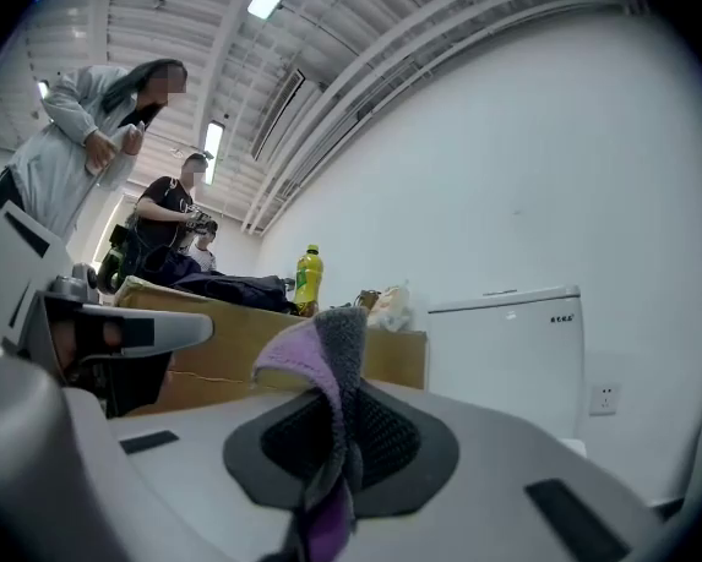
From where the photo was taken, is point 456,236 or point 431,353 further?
point 456,236

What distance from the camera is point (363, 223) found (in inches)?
45.64

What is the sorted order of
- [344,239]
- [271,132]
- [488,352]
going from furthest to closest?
1. [271,132]
2. [344,239]
3. [488,352]

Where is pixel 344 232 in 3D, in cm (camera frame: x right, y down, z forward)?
(-4.2, -34.9, 129.6)

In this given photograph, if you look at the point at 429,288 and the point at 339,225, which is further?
the point at 339,225

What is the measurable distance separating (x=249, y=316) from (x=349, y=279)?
86.4 centimetres

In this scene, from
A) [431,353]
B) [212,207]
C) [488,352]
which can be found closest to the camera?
[488,352]

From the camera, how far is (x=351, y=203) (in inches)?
52.45

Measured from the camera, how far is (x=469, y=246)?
624 millimetres

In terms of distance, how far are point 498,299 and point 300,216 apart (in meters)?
2.14

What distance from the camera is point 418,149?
0.94 metres

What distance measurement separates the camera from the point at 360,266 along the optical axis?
3.516ft

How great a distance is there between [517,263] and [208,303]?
793mm

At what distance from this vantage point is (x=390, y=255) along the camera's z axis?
918mm

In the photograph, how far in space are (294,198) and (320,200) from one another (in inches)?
37.68

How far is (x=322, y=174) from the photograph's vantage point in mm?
1906

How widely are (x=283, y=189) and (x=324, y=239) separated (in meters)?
1.52

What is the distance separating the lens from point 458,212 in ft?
2.24

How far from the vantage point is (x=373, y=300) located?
691mm

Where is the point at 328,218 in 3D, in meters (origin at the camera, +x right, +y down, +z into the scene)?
(-0.186, -0.535, 1.538)

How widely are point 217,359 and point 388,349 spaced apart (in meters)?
0.41

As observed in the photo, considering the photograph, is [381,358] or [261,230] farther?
[261,230]

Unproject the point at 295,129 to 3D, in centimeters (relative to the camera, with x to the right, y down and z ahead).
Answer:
(-54.4, -154.9, 155.2)
